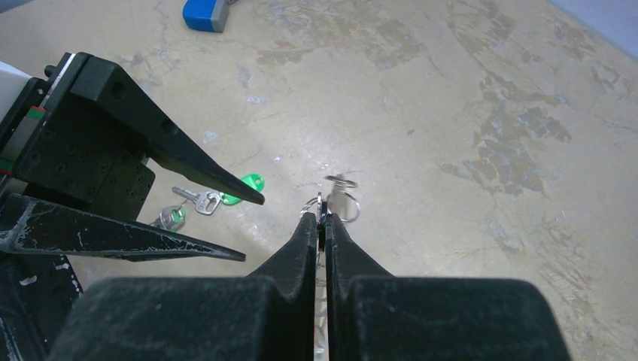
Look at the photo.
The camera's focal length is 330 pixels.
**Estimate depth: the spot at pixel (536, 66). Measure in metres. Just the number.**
0.431

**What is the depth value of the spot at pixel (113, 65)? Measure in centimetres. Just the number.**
14.3

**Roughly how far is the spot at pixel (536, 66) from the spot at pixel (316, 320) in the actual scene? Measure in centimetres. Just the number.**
48.6

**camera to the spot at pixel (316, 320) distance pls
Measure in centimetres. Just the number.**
8.8

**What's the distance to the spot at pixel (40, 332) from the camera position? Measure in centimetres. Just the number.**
28.3

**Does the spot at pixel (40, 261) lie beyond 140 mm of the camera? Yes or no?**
yes

